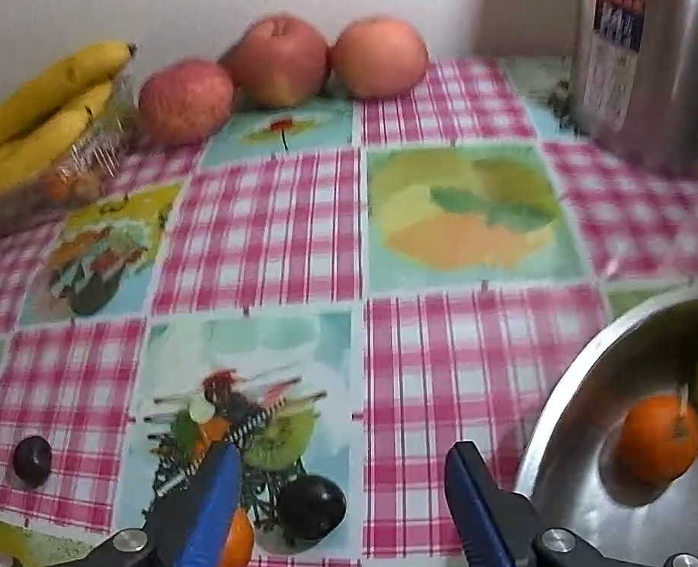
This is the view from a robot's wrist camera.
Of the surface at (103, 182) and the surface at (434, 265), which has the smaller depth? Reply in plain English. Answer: Between the surface at (103, 182) and the surface at (434, 265), the one closer to the camera is the surface at (434, 265).
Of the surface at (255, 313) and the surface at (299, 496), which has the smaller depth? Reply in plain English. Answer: Between the surface at (255, 313) and the surface at (299, 496), the one closer to the camera is the surface at (299, 496).
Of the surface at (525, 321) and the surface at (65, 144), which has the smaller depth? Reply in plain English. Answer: Between the surface at (525, 321) and the surface at (65, 144), the one closer to the camera is the surface at (525, 321).
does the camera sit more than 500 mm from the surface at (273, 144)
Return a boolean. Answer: False
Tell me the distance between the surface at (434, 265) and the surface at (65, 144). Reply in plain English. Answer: The surface at (434, 265) and the surface at (65, 144) sit about 293 mm from each other.
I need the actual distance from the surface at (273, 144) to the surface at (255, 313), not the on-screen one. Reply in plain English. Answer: The surface at (273, 144) and the surface at (255, 313) are 150 mm apart.
